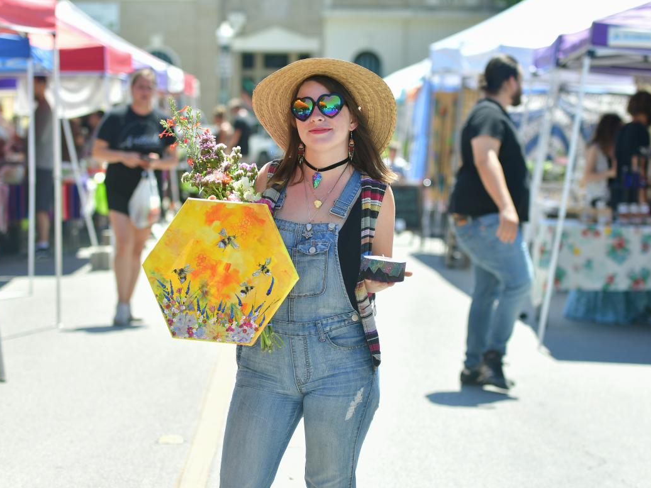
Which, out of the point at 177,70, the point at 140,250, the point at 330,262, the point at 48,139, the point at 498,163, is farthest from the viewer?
the point at 177,70

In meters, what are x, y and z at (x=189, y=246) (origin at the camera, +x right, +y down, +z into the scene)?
(-0.42, 0.01, 2.73)

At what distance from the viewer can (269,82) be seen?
3.19m

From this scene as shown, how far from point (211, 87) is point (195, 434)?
2903 centimetres

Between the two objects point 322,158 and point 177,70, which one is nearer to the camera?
point 322,158

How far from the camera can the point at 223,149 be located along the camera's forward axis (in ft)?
9.54

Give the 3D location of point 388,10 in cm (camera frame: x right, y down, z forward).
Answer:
(241, -897, 3425)

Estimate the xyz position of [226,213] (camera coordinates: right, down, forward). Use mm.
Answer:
(-303, -93, 2714)

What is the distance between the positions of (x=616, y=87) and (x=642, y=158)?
505 cm

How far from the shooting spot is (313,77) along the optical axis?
10.3ft

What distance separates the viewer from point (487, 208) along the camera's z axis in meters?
5.66

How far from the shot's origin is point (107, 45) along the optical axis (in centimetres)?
1048

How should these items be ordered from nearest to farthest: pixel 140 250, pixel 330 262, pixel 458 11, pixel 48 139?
pixel 330 262 < pixel 140 250 < pixel 48 139 < pixel 458 11

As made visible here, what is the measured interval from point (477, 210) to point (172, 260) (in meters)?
3.27

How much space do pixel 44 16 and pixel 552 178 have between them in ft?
42.3

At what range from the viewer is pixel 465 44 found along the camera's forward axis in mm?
10176

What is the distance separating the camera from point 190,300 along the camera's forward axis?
275 centimetres

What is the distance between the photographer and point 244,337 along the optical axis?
272 cm

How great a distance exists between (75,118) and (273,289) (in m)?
12.5

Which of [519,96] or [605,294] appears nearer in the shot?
[519,96]

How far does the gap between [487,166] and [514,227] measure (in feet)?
1.38

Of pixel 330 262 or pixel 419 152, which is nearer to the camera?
pixel 330 262

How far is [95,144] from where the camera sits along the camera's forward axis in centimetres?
736
